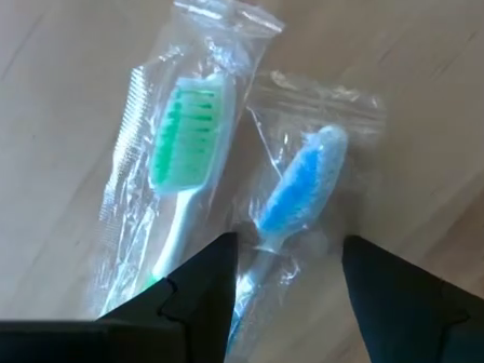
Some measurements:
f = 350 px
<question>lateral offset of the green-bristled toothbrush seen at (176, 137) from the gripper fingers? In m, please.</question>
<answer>Just about 0.030 meters left.</answer>
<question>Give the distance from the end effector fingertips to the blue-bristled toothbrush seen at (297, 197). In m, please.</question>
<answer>Looks like 0.025 meters.</answer>
